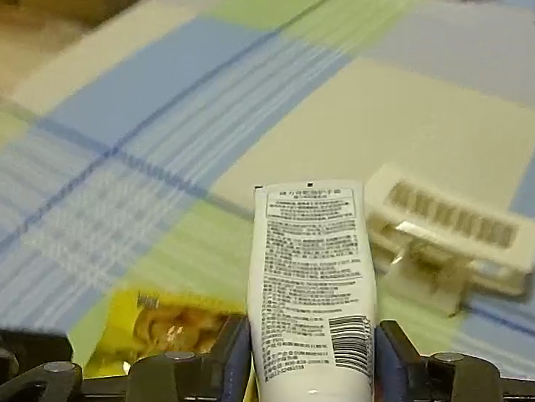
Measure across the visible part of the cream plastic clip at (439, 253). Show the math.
Physical size: about 5.0 cm
Edges: (421, 303), (462, 196)
Apparent size = sqrt((462 - 421)^2 + (303 - 196)^2) = 115 px
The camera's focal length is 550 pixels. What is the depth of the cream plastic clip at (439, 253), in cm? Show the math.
Distance from the camera = focal length * physical size / apparent size = 550 * 5.0 / 115 = 23.9 cm
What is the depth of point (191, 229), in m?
0.26
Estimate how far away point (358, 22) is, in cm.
42.5
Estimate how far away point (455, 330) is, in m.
0.22
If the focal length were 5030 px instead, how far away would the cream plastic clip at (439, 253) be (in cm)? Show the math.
Distance from the camera = focal length * physical size / apparent size = 5030 * 5.0 / 115 = 218.7 cm
